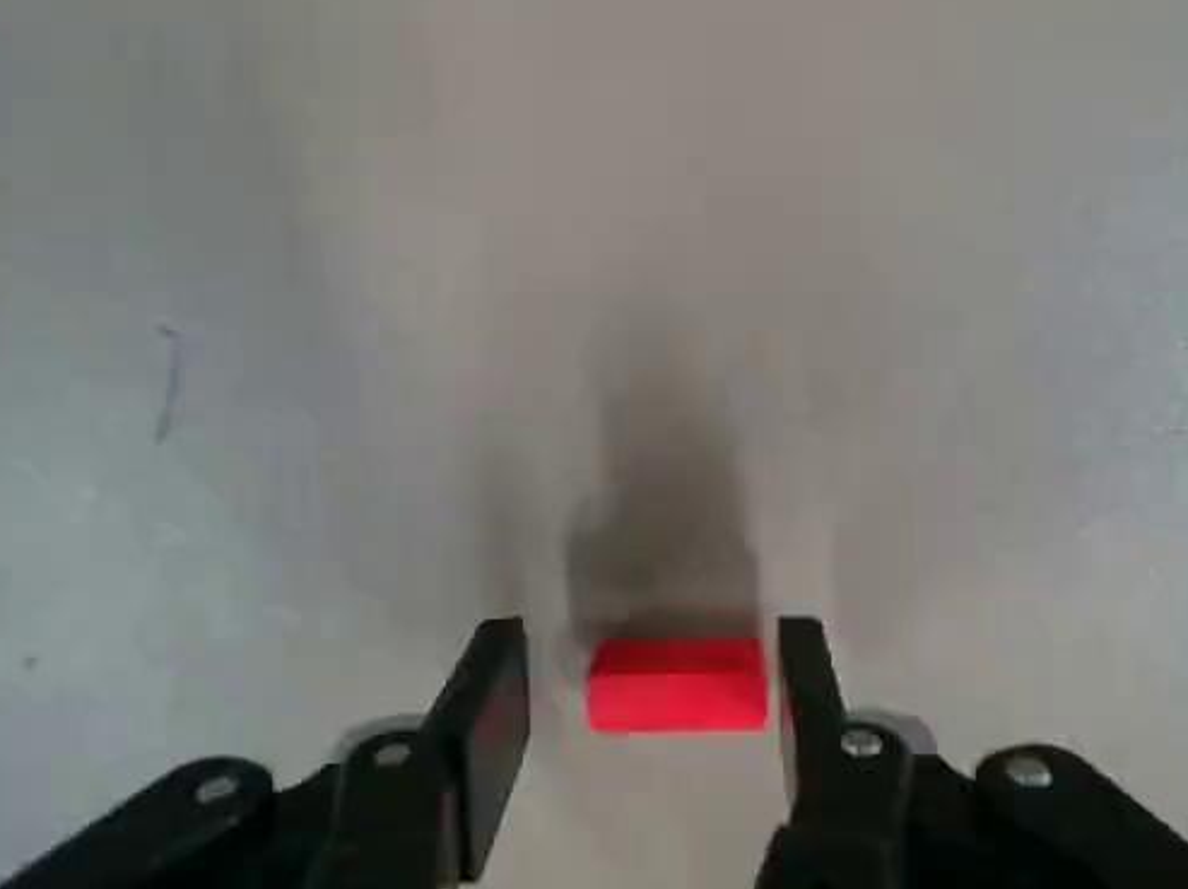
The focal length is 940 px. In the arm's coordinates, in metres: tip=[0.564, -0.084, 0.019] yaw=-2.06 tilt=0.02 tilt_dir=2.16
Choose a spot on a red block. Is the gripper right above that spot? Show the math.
Red block: at (649, 685)
Where the gripper would land: (662, 631)
Error right in the image ≈ -0.002 m
Error up in the image ≈ -0.005 m
Image right, in the arm's axes = (cos(yaw), sin(yaw)) = (cos(-2.06), sin(-2.06)) = (-0.470, -0.883)
Image up, in the arm's axes = (-sin(yaw), cos(yaw)) = (0.883, -0.470)
Move = error right * image right + error up * image up = -0.002 * (-0.470, -0.883) + (-0.005) * (0.883, -0.470) = (-0.003, 0.004) m
New position = tip + move = (0.564, -0.084) + (-0.003, 0.004) = (0.561, -0.080) m
Distance to move = sqrt((-0.003)^2 + 0.004^2) = 0.005 m
Lined up (within 0.02 m)? 0.005 < 0.02, so yes
